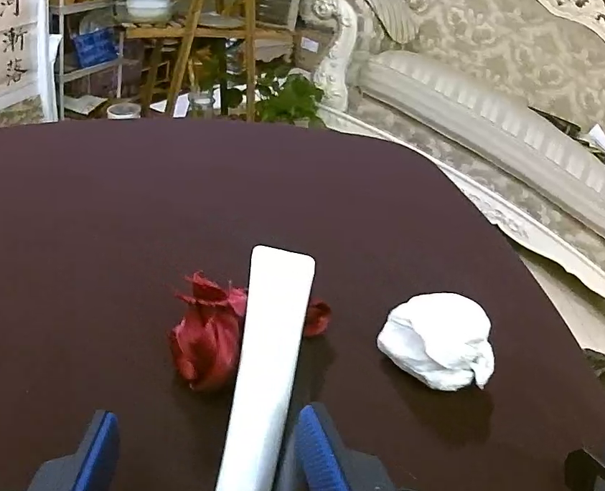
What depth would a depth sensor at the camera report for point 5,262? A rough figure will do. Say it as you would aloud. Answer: one hundred sixty-five millimetres
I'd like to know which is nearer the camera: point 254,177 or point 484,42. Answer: point 254,177
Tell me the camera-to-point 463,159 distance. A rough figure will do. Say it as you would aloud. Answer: one thousand five hundred thirty-five millimetres
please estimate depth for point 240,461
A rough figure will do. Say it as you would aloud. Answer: one hundred fourteen millimetres
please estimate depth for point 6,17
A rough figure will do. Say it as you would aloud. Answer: seven hundred eighty-two millimetres
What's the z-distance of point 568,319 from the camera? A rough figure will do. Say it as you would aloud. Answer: one thousand three hundred ninety millimetres
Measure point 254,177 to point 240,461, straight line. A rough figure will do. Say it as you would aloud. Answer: one hundred eighty-nine millimetres
